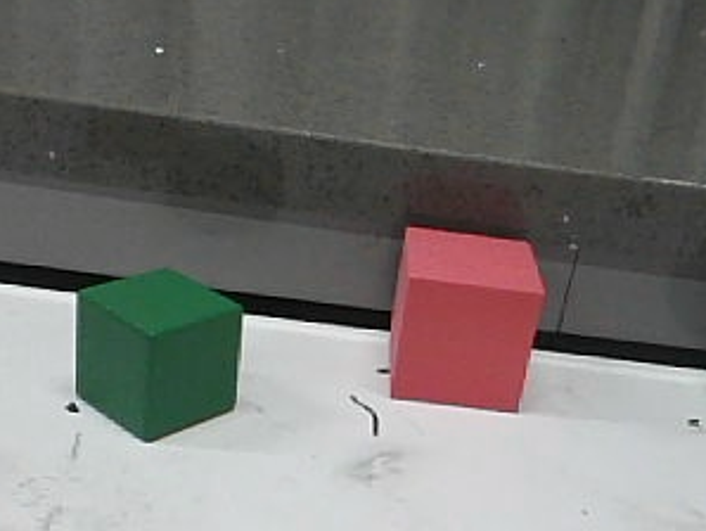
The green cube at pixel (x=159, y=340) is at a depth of 44.6cm.
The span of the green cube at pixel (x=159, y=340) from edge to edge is 6.5cm.
